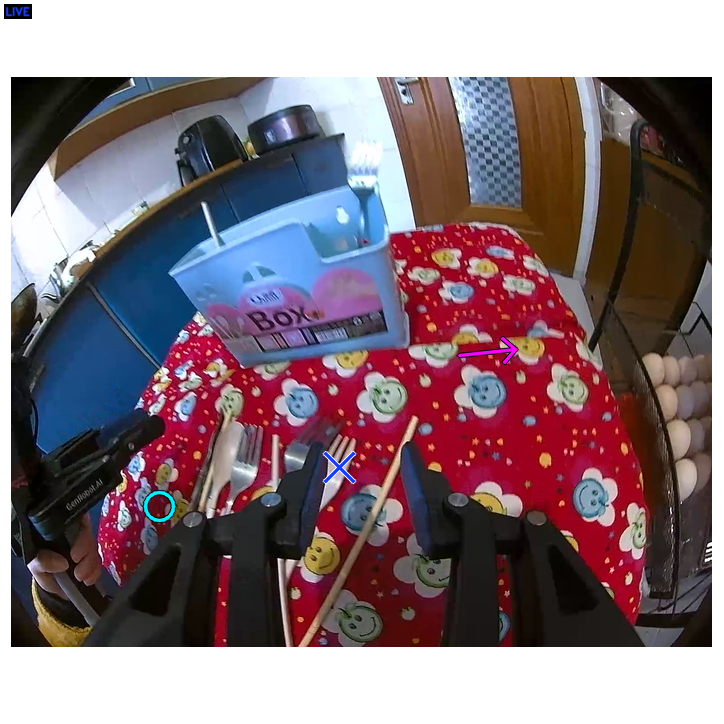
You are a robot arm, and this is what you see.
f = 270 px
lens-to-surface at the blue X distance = 177 millimetres
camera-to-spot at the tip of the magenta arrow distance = 188 millimetres
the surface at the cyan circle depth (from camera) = 193 millimetres
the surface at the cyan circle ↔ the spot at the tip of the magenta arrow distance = 361 millimetres
